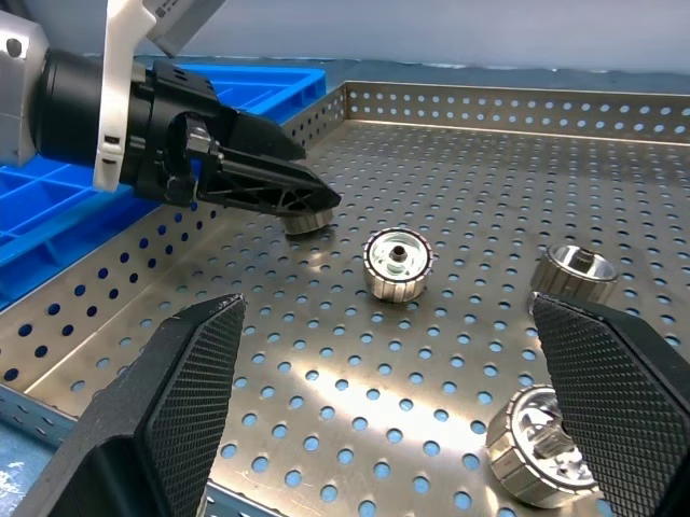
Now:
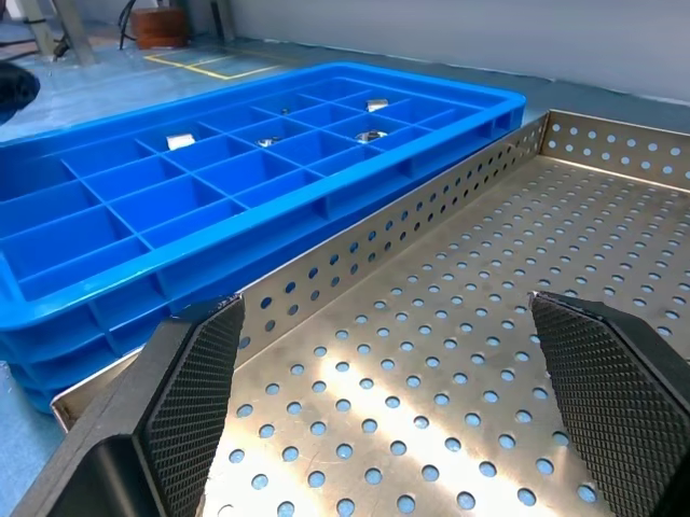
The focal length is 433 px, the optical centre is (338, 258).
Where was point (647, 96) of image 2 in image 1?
[431, 65]
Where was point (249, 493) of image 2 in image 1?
hidden
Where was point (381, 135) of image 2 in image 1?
hidden
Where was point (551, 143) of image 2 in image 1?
[353, 108]
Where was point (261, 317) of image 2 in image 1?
[121, 271]
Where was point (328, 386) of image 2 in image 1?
hidden
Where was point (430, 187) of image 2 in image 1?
hidden
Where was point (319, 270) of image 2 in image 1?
[166, 228]
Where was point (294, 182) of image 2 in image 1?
hidden
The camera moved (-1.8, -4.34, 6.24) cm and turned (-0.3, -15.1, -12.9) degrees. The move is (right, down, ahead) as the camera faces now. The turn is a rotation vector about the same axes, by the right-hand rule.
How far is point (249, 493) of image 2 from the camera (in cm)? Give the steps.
Match in image 1: hidden, so can't triangulate
Depth ≈ 16.4 cm
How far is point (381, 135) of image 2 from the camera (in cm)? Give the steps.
Match in image 1: hidden, so can't triangulate
Depth ≈ 39.4 cm
